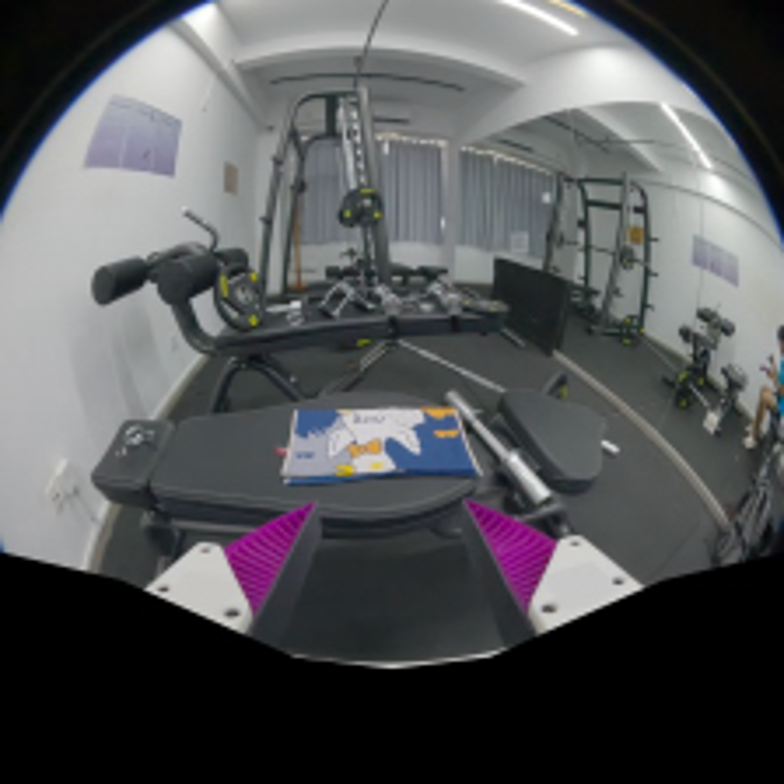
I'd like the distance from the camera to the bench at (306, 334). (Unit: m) ~1.025 metres
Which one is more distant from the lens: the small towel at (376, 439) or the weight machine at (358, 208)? the weight machine
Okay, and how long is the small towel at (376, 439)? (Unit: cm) ~35.7 centimetres
